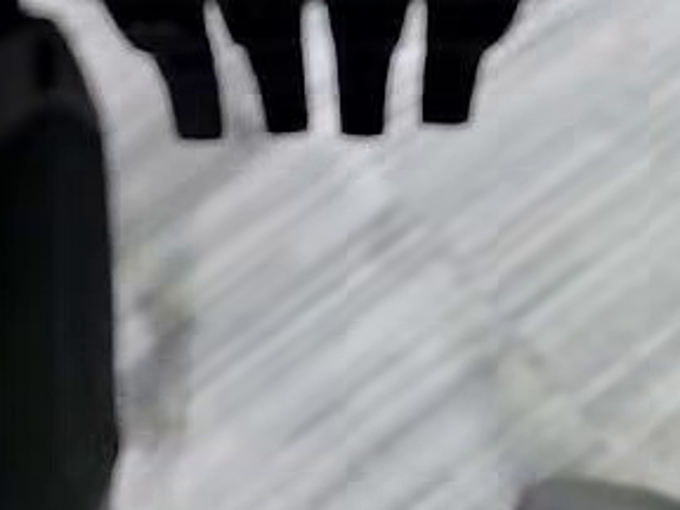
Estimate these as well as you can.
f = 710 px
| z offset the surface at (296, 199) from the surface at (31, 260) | 58.8 cm |
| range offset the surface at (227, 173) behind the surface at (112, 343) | 57.2 cm |
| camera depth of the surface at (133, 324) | 66.7 cm |
